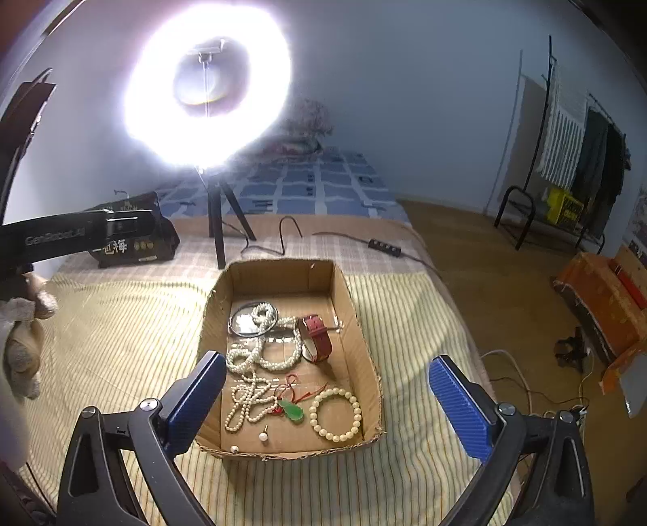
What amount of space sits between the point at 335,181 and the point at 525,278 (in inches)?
47.26

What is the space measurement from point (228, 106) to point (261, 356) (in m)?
0.383

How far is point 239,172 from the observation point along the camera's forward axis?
0.967 meters

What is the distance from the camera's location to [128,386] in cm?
23.6

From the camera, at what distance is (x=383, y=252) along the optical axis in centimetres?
51.3

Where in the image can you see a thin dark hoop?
[242, 329]

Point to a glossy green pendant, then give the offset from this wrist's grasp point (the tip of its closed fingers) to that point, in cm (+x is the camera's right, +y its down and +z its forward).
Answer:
(293,410), offset (-3.6, 10.3, 11.3)

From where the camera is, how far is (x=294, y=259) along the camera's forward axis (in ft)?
1.194

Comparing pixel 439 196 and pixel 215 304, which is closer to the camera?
pixel 215 304

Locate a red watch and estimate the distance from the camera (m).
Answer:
(317, 336), 0.270 m

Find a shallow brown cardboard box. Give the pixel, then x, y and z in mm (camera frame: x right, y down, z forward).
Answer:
(360,348), at (39, 74, 269)

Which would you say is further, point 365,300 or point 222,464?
point 365,300

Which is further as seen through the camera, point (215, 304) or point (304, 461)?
point (215, 304)

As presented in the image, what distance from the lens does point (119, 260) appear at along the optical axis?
412mm

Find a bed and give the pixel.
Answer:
(101, 323)

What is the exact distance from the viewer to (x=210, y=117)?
0.313 metres

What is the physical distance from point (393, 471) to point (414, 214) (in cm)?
160.2

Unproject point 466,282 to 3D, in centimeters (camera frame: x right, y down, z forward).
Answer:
(66.8, 0.3, 104.4)

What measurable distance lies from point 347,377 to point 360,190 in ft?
2.444

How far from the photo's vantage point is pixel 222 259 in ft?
1.478

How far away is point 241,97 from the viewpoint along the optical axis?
0.971 ft

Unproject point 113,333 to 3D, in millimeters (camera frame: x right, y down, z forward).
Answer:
(-349, 85, 293)
